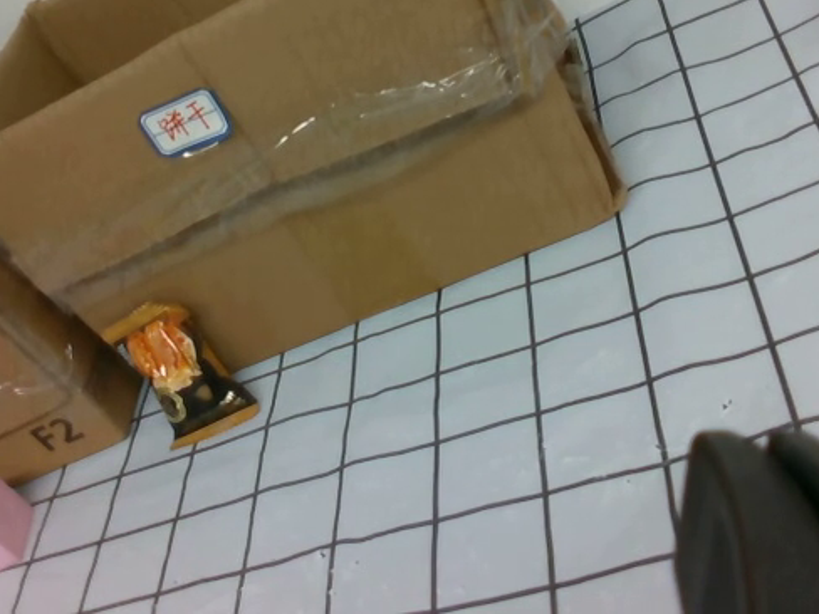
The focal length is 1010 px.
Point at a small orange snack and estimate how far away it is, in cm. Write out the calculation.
Pixel: (205, 403)
Opposite edges: (142, 308), (219, 432)
Size in the image = √((219 − 142)² + (432 − 308)²) = 146 px
Physical size ≈ 7.7 cm
Distance = focal length × physical size ÷ size in the image = 1010 × 7.7 ÷ 146 = 53.3 cm
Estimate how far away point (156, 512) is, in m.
0.515
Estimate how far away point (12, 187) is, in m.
0.471
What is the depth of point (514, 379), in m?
0.455
